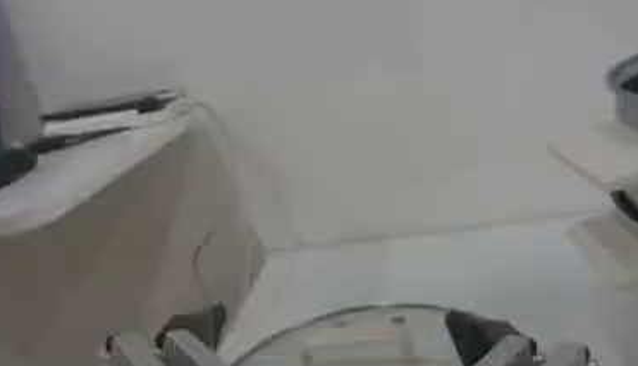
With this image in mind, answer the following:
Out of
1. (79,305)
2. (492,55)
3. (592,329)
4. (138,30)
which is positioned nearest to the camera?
(592,329)

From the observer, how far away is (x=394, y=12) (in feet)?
2.158

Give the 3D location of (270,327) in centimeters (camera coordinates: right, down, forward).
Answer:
(-5.0, 14.8, 58.2)

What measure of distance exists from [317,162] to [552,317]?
0.337 meters

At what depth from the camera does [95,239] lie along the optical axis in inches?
32.06

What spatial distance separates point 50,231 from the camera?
81.8 centimetres

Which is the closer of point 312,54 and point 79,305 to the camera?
point 312,54

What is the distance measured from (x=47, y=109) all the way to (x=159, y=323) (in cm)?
34.7

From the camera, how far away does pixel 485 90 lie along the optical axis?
666 mm

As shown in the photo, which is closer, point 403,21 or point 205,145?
point 403,21

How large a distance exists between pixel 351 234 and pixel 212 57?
0.947 feet

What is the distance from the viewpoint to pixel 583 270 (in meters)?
0.563

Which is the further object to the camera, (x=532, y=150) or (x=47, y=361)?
(x=47, y=361)

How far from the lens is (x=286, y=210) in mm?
754

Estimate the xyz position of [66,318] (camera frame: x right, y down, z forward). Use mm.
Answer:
(-390, 209, 867)

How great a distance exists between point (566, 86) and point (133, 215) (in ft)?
1.914

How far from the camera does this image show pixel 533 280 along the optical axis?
0.566 m

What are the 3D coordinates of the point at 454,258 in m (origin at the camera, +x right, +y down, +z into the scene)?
(0.153, 0.085, 0.645)

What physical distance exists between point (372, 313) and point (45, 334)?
0.590 meters

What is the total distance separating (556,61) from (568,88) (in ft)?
0.114

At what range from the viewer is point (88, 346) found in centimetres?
87.7

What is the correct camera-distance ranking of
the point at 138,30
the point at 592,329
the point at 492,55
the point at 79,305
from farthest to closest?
the point at 79,305 → the point at 138,30 → the point at 492,55 → the point at 592,329

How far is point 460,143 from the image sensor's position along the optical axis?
690 millimetres
